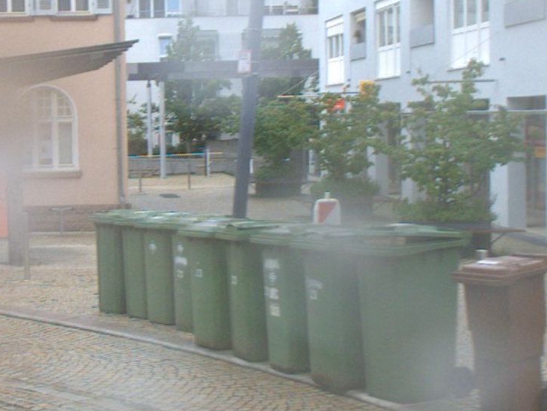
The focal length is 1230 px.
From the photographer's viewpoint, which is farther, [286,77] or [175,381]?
[286,77]

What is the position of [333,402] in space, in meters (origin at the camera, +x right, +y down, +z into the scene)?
(0.40, 1.30, 8.71)

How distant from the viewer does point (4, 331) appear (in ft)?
41.5

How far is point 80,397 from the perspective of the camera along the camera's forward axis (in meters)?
9.55

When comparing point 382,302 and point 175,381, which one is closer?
point 382,302

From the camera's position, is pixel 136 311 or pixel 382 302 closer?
pixel 382 302

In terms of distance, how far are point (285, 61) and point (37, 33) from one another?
147 feet

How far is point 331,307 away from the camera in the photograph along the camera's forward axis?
872 centimetres

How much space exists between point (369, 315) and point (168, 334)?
372 cm

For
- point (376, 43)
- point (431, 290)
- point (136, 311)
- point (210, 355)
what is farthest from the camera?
point (376, 43)

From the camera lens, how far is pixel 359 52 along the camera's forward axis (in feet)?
142

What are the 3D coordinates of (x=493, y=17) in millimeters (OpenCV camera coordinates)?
(5139, -4237, 29728)

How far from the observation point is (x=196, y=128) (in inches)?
2897

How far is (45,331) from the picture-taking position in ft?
40.9

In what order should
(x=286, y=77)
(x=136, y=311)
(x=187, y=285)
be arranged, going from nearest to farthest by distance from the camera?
(x=187, y=285) → (x=136, y=311) → (x=286, y=77)

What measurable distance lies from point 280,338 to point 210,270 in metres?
1.37

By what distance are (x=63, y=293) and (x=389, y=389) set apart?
8.20 m

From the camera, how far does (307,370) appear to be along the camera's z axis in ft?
30.7

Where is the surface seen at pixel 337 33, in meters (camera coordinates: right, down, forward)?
(2.41, -6.27, 47.65)

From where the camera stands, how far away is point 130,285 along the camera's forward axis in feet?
43.4

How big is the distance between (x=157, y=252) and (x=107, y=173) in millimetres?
17963

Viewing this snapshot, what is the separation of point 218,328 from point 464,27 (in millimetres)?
23737

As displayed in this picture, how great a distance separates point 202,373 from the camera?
9978 millimetres
